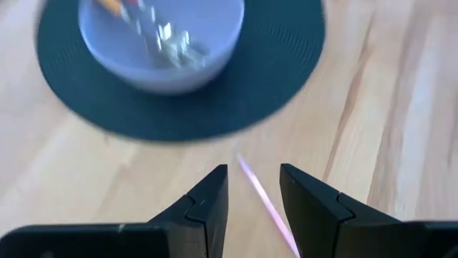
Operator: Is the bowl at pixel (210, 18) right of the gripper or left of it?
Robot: left
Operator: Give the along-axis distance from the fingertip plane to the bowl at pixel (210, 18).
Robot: 18.6 centimetres
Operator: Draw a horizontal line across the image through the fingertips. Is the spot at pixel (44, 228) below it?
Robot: yes
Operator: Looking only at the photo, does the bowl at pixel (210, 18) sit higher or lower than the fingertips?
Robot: higher
